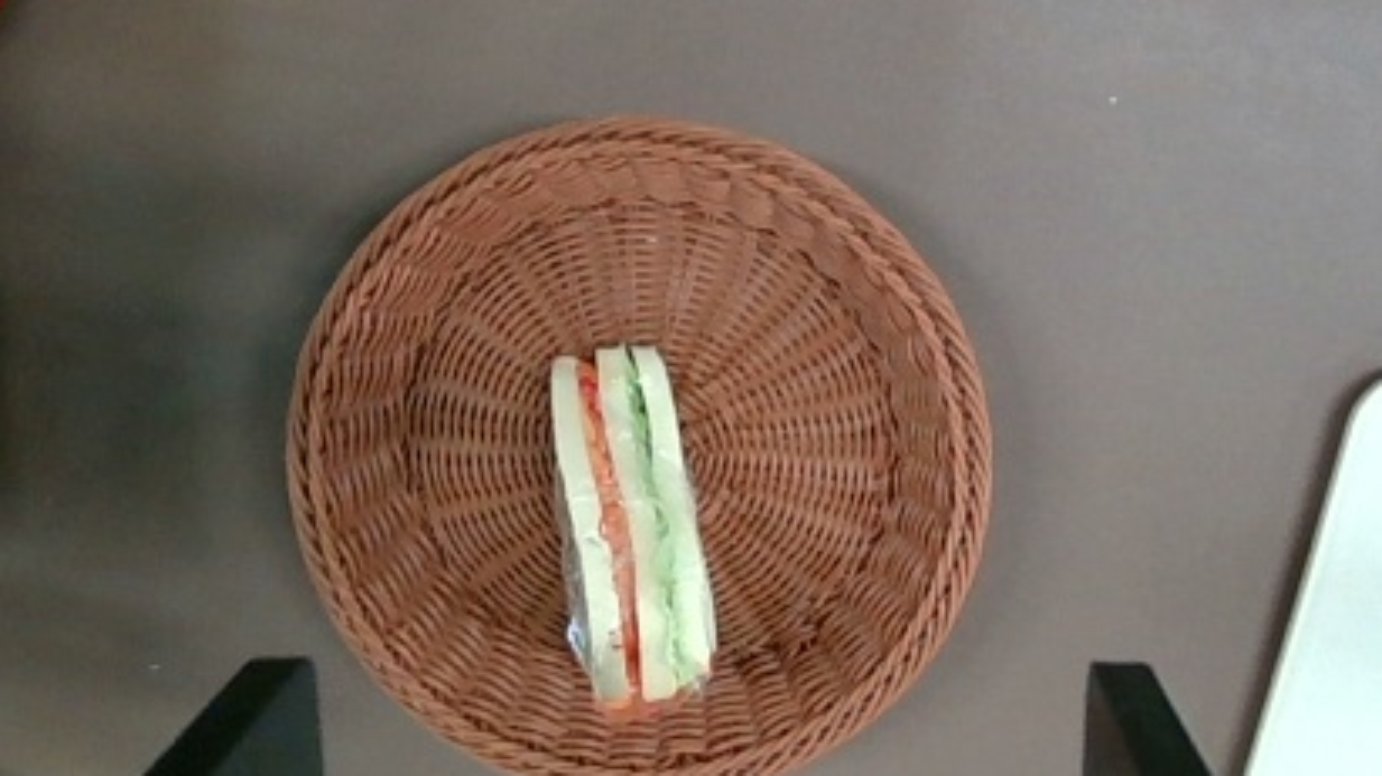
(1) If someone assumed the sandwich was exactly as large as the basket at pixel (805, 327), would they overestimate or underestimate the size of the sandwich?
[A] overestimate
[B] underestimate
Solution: A
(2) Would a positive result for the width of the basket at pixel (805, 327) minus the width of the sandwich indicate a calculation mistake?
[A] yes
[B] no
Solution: B
